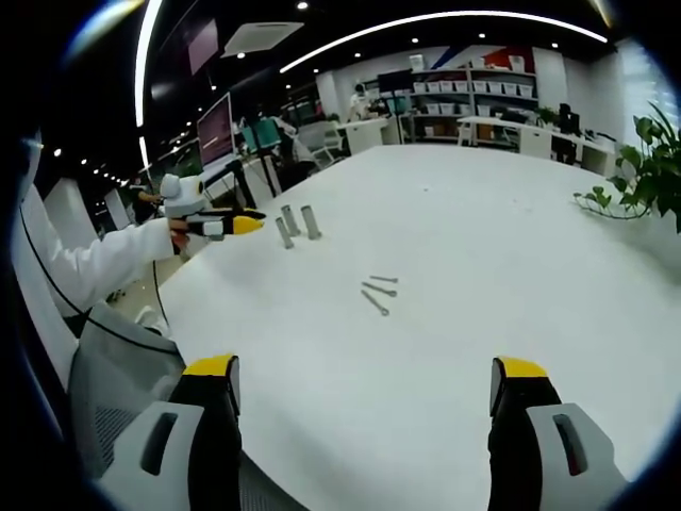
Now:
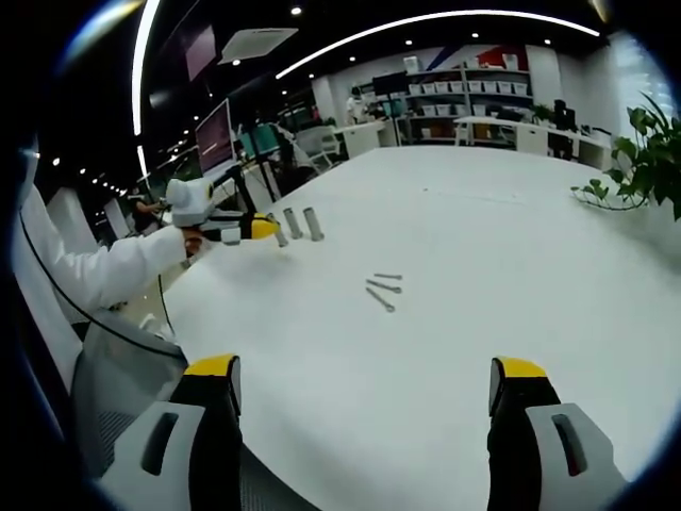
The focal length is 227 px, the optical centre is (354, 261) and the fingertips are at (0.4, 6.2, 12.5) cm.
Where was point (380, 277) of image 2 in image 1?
[376, 280]
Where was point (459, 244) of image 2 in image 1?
[457, 247]
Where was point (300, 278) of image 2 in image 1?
[297, 277]
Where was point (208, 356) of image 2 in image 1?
[206, 356]
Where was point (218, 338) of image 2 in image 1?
[214, 335]
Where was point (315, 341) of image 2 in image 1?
[309, 342]
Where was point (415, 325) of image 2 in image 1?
[410, 329]
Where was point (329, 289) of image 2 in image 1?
[324, 289]
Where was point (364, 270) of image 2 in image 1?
[360, 271]
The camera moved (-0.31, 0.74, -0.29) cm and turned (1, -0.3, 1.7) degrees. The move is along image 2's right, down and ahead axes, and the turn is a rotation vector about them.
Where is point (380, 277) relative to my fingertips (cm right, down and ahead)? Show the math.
In image 1: (376, 280)
Lens distortion: small
With the camera's turn undone = (376, 280) rotated by (-1, 0.3, -1.7) degrees = (378, 283)
Disparity in y = 283 - 277 = 6 px, too small to triangulate
Estimated depth ≈ 30.9 cm
Right of the camera = (x - centre x) · depth / focal length = (380 - 354) · 30.9 / 227 = 3.5 cm
Down from the camera = (y - centre y) · depth / focal length = (277 - 261) · 30.9 / 227 = 2.2 cm
From the fingertips = (right, down, depth) - fingertips = (3.5, 2.2, 30.9) - (0.4, 6.2, 12.5) = (3.1, -4.0, 18.4) cm
Would the fingertips close on that exact spot? no
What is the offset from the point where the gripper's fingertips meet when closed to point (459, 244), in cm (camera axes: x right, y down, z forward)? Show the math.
In image 1: (457, 247)
Lens distortion: small
With the camera's turn undone = (457, 247) rotated by (-1, 0.3, -1.7) degrees = (458, 248)
Disparity in y = 248 - 244 = 4 px, too small to triangulate
Estimated depth ≈ 32.4 cm
Right of the camera ≈ 16.2 cm
Down from the camera ≈ -2.6 cm
From the fingertips = (right, down, depth) - fingertips = (16.2, -2.6, 32.4) - (0.4, 6.2, 12.5) = (15.8, -8.8, 19.9) cm
Would the fingertips close on that exact spot? no
